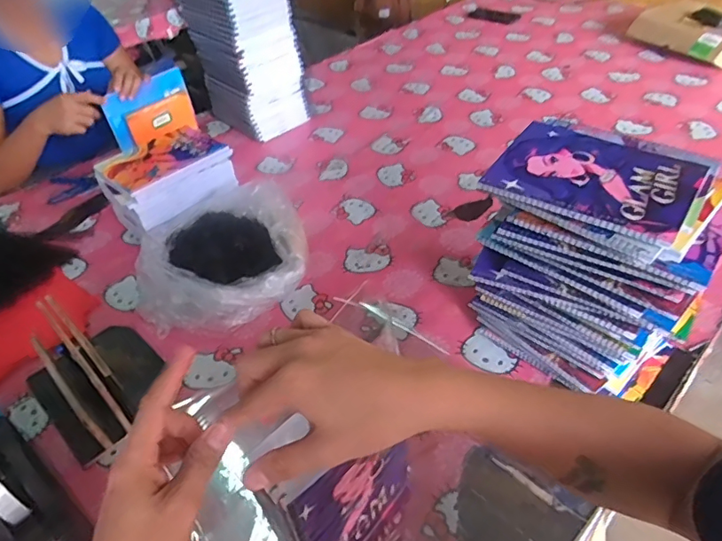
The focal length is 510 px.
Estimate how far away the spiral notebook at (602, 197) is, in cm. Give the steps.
Endpoints: (510, 143), (709, 220)
Real span ≈ 23.0 cm
Apparent span = √((709 - 510)² + (220 - 143)²) = 213 px
Depth = focal length · real span / apparent span = 510 · 23.0 / 213 = 55.1 cm
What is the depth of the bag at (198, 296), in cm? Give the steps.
Endpoints: (136, 258), (306, 258)
Real span ≈ 28.5 cm
Apparent span = 306 - 136 = 170 px
Depth = focal length · real span / apparent span = 510 · 28.5 / 170 = 85.5 cm
